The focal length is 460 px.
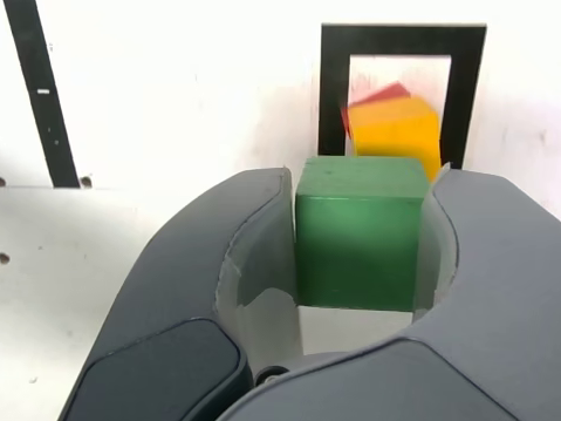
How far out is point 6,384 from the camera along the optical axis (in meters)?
0.425

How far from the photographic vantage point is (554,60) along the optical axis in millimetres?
272

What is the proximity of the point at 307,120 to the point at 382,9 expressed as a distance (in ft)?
0.258

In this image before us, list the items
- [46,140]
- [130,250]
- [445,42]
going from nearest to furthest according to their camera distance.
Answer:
[445,42]
[46,140]
[130,250]

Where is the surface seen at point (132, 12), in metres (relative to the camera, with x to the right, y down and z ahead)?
(-0.088, -0.118, 0.275)

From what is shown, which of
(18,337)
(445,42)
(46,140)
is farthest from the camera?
(18,337)

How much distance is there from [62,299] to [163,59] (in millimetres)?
217

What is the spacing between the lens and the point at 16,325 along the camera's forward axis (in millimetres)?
391

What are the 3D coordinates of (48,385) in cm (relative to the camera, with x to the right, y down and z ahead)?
(-21.4, 16.1, 42.2)

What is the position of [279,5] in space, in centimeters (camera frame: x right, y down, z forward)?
(-0.1, -12.0, 26.8)

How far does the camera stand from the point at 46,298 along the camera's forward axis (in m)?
0.376

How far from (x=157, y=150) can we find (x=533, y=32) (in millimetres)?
246

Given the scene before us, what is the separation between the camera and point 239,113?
29.8cm

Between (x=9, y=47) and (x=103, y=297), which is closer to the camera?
(x=9, y=47)

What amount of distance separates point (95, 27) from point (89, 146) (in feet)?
0.255

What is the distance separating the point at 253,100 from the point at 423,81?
0.351 ft

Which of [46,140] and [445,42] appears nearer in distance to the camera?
[445,42]

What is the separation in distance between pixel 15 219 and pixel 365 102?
269 mm

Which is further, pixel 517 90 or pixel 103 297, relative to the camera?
pixel 103 297

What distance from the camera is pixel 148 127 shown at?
1.004ft

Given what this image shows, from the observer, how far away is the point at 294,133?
11.89 inches

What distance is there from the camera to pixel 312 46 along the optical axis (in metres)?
0.277

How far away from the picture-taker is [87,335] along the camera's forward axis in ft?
1.287
